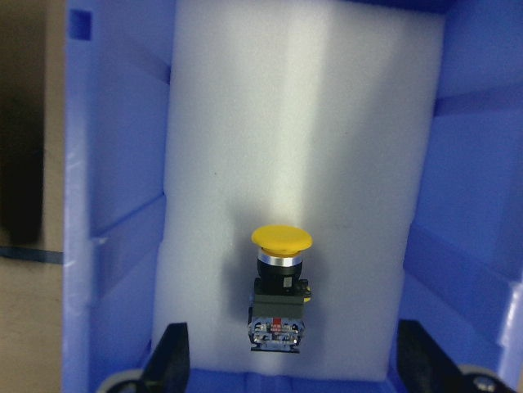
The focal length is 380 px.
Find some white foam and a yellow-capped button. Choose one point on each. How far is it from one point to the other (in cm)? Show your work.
White foam: pixel (302, 98), depth ≈ 25.2 cm
Yellow-capped button: pixel (280, 241), depth ≈ 24.2 cm
Difference across the image ≈ 9.4 cm
Depth difference = 25.2 - 24.2 = 1.0 cm
Straight-line distance = √(difference across the image² + depth difference²) = √(9.4² + 1.0²) = 9.5 cm
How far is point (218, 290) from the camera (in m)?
0.273
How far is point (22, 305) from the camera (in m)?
0.302
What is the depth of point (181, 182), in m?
0.259
